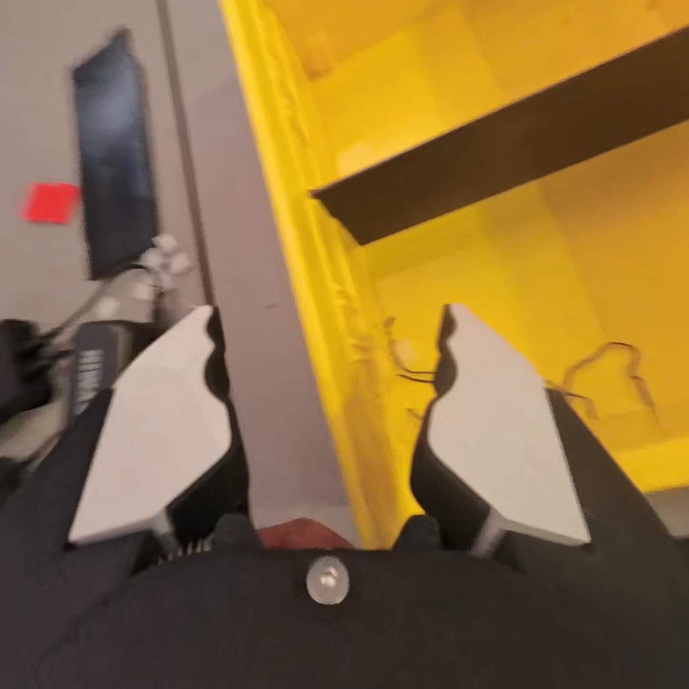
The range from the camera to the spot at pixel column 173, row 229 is 27.6 cm.
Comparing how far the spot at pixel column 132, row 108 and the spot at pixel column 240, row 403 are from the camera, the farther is the spot at pixel column 132, row 108.
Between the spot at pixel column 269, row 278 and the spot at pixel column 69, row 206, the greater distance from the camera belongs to the spot at pixel column 69, row 206.
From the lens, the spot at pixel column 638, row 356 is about 18.2 cm away.
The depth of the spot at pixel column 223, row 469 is 6.9 cm.
